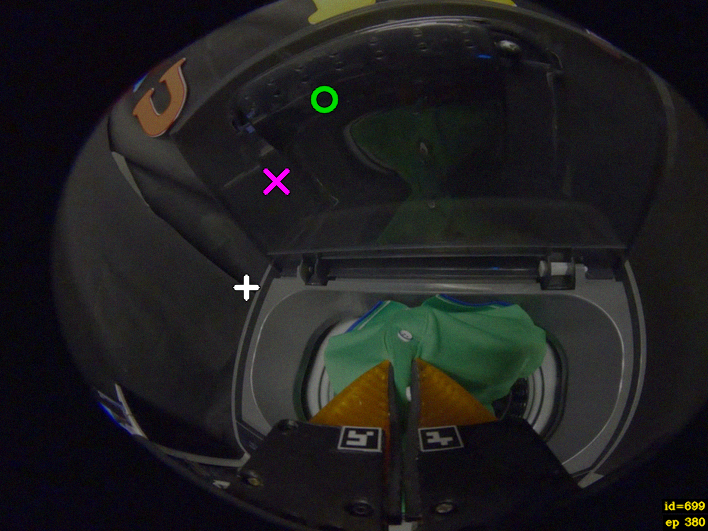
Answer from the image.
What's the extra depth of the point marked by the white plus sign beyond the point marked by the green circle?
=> Roughly 35.7 inches
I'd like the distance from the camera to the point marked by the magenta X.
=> Roughly 7.2 inches
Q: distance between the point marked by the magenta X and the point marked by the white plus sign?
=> Roughly 37.7 inches
